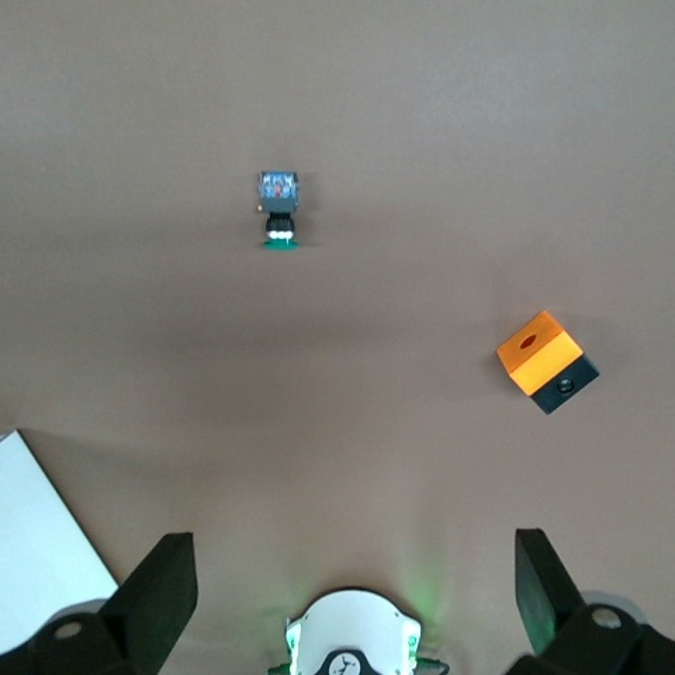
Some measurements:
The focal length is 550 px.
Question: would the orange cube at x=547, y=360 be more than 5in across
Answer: no

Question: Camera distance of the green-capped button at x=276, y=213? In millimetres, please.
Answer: 556mm

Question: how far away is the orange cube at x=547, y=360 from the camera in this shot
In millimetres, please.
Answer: 553mm

